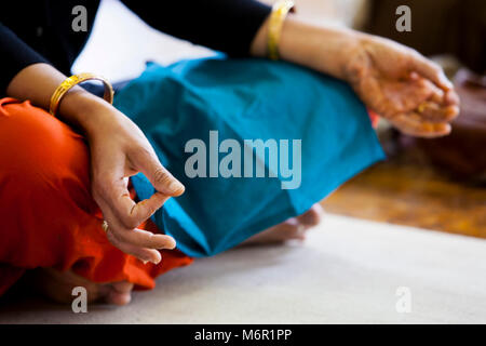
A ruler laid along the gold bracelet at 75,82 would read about 65 millimeters.
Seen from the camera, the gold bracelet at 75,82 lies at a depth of 1017 millimeters.
